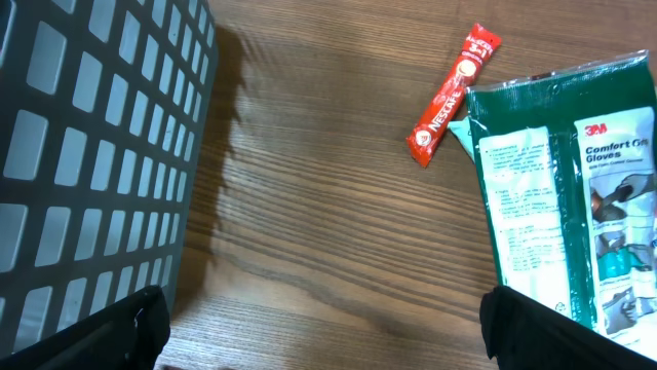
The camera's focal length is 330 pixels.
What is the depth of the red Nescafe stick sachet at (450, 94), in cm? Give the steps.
Real size ≈ 15.0 cm
Edges: (413, 157), (488, 32)
Apparent size = sqrt((488 - 413)^2 + (157 - 32)^2) = 146 px
Distance from the camera = focal length * real size / apparent size = 330 * 15.0 / 146 = 33.9 cm
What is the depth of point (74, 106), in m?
0.149
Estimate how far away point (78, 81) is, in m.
0.149
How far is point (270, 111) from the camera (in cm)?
34.8
